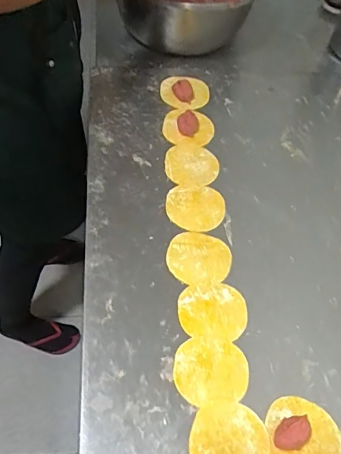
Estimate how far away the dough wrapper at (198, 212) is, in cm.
62.6
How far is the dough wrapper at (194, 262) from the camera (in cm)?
58.5
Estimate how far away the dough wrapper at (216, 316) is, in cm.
54.4
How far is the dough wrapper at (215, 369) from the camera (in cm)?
50.3
